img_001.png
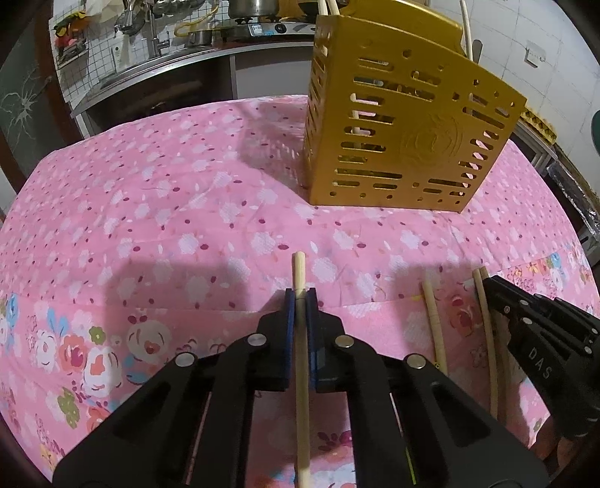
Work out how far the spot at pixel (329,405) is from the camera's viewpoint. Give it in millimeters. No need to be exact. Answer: Approximately 95 mm.
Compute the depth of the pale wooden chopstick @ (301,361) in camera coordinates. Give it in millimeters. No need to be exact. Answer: Approximately 106 mm.
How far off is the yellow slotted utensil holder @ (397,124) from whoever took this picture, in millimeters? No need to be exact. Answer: Approximately 114 mm.
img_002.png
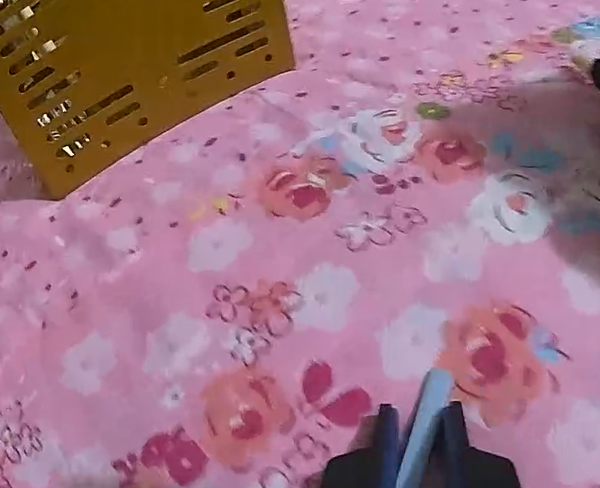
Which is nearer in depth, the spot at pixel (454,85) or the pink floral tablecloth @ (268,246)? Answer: The pink floral tablecloth @ (268,246).
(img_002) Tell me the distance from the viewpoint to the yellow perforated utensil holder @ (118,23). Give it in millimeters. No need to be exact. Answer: Approximately 186 mm.
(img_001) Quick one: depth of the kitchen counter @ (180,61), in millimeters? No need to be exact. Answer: Approximately 527 mm.
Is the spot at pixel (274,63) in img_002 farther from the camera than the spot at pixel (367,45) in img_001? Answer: Yes.
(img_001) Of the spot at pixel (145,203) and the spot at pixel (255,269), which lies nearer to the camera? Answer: The spot at pixel (255,269).
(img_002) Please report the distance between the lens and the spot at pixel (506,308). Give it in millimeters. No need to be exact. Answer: Approximately 132 mm.
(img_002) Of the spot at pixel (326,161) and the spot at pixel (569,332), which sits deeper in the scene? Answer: The spot at pixel (326,161).
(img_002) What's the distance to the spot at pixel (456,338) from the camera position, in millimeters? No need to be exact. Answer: Approximately 129 mm.
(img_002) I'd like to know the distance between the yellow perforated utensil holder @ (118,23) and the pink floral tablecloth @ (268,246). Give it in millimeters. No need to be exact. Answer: Approximately 130 mm.
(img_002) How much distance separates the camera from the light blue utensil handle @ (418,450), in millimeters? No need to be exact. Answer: Approximately 108 mm.
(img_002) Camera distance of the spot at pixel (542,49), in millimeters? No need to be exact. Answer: Approximately 223 mm.
